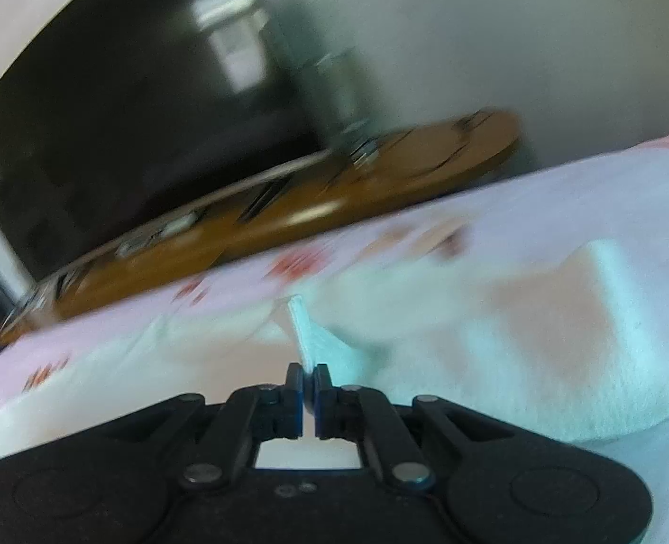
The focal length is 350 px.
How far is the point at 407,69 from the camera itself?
0.873 m

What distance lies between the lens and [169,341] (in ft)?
1.037

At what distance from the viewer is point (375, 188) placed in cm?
67.9

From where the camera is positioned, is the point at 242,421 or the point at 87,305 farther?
the point at 87,305

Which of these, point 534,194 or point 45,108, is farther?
point 45,108

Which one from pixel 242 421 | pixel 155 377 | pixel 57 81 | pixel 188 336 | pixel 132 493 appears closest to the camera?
pixel 132 493

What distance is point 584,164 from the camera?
0.342m

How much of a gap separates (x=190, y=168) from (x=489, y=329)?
2.605 feet

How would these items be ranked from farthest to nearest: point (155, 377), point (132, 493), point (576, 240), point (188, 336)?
point (188, 336) > point (155, 377) > point (576, 240) > point (132, 493)

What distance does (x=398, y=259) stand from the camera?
30.4 cm

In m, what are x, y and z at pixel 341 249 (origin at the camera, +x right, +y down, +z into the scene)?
(0.007, -0.022, 0.353)

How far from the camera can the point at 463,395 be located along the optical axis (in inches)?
6.43

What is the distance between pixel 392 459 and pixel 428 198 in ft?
2.055

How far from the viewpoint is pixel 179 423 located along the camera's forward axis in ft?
0.234

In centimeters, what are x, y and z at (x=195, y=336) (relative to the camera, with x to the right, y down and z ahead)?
(-13.0, 6.0, 31.0)

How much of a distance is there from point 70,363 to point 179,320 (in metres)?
0.191

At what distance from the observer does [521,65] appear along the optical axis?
823 millimetres

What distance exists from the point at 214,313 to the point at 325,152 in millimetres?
551

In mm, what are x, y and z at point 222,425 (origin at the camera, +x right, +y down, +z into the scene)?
(-25, 35, 72)

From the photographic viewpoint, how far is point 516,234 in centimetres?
28.2

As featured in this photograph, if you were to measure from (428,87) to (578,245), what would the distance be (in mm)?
832

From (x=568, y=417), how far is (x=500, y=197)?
266mm
